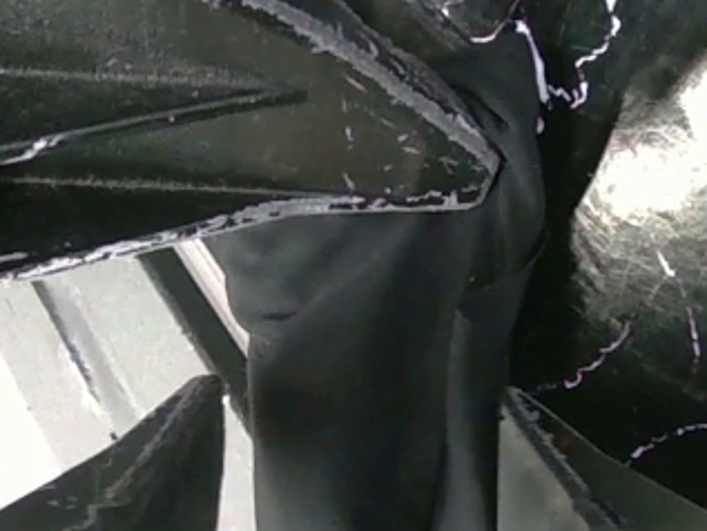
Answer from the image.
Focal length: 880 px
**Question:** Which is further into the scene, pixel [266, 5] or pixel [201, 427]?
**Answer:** My answer is pixel [201, 427].

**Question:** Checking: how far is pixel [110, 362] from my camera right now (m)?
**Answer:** Roughly 0.266 meters.

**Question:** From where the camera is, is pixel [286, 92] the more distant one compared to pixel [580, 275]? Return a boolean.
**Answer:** false

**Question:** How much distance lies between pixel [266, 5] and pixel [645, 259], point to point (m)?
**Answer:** roughly 0.067 meters

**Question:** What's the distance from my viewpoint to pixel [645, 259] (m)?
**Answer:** Roughly 0.125 meters from the viewpoint.

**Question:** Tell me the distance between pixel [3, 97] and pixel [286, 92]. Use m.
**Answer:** Somewhere around 0.031 meters.

